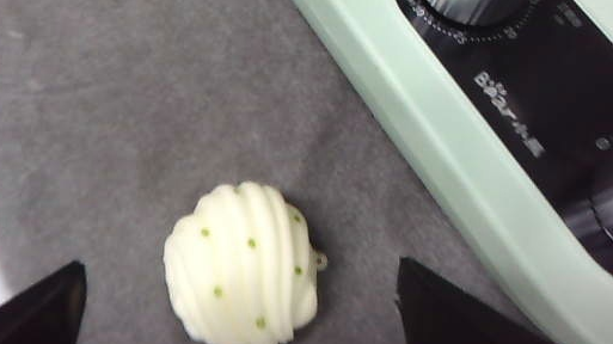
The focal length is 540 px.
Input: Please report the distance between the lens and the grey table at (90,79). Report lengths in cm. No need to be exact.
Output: 23 centimetres
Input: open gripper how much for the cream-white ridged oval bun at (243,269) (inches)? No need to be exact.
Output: 2 inches
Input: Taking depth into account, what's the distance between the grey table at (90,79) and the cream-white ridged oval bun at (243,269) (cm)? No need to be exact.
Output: 11 centimetres
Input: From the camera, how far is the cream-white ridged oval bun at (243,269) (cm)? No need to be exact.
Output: 16 centimetres
